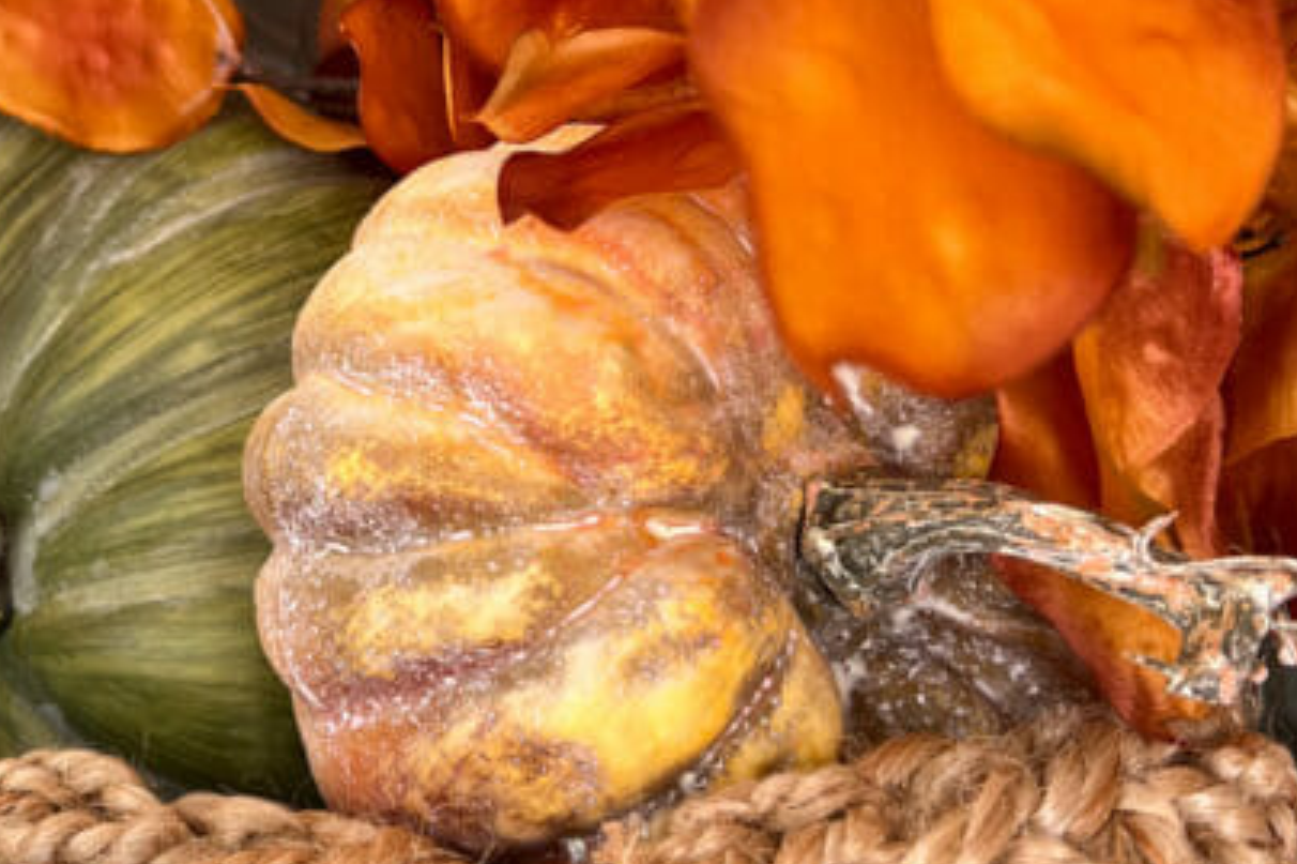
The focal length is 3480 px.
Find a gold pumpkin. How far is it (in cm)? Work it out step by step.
Pixel: (553, 512)
Edges: (463, 846), (637, 203)
Size in the image = √((637 − 463)² + (846 − 203)²) = 666 px
Real size ≈ 9.4 cm
Depth = focal length × real size ÷ size in the image = 3480 × 9.4 ÷ 666 = 49.1 cm
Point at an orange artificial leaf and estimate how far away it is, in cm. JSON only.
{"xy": [881, 136], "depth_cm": 39.5}
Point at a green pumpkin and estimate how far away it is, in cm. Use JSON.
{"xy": [36, 412], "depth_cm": 56.0}
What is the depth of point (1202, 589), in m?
0.443
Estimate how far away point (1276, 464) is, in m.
0.497
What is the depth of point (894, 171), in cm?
39.5
